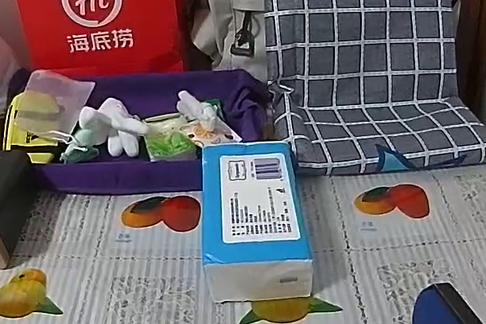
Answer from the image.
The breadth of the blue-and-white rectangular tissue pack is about 0.086m.
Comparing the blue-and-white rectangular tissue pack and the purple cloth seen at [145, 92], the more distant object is the purple cloth.
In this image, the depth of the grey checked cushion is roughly 0.604m.
